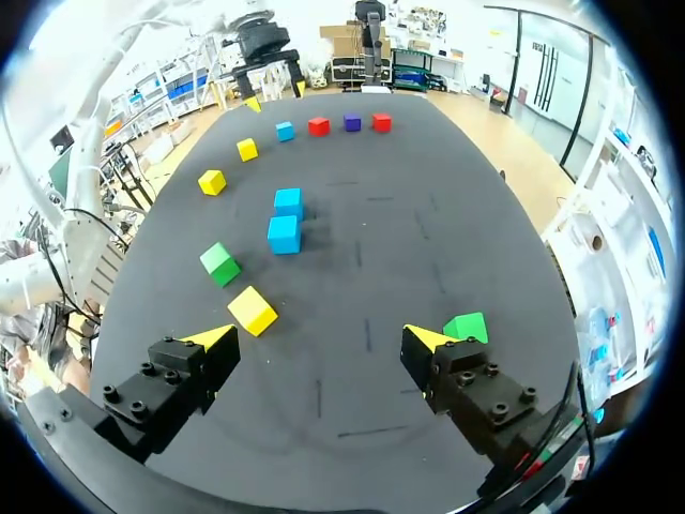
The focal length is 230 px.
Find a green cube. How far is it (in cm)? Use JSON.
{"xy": [217, 261], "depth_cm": 21.5}
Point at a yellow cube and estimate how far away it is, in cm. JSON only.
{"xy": [250, 310], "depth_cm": 18.3}
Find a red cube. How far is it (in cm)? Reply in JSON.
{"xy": [319, 125], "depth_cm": 39.5}
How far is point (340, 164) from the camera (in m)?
0.348
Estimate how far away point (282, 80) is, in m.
2.850
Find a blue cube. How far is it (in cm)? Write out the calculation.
Location: (284, 236)
Opposite edges: (284, 216), (284, 254)
Apparent span = 254 - 216 = 38 px
Actual span ≈ 4.1 cm
Distance from the camera = focal length · actual span / apparent span = 230 · 4.1 / 38 = 24.8 cm
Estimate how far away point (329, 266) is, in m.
0.239
